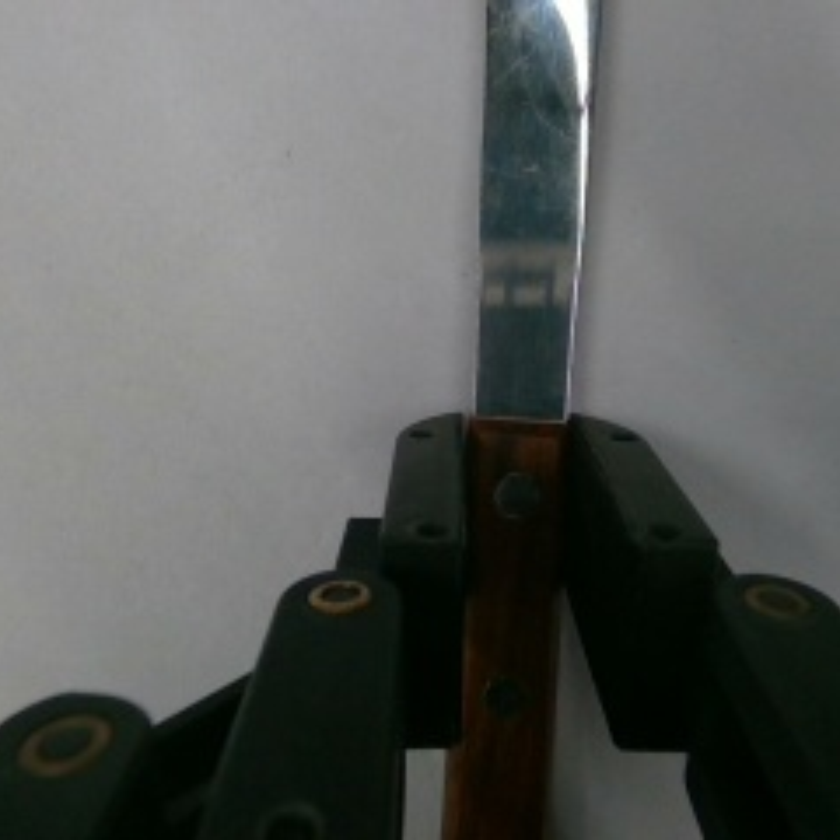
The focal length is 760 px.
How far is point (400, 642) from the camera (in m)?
0.06
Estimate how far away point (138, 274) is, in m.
0.11
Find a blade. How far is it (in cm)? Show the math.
Position in the image: (526, 169)
Opposite edges: (481, 207), (582, 210)
Size in the image = √((582 - 481)² + (210 - 207)²) = 101 px
Physical size ≈ 1.3 cm
Distance = focal length × physical size / size in the image = 760 × 1.3 / 101 = 9.8 cm
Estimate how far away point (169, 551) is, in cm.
10.9
